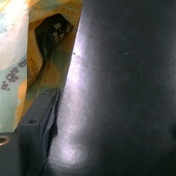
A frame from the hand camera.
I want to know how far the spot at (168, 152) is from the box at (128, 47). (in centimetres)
about 5.0 centimetres
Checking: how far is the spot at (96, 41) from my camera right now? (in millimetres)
about 103 millimetres
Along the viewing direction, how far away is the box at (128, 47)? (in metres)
about 0.098 metres
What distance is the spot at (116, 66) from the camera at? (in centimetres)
about 9.4 centimetres
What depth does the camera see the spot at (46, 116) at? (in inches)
about 3.1 inches
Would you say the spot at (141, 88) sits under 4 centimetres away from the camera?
no
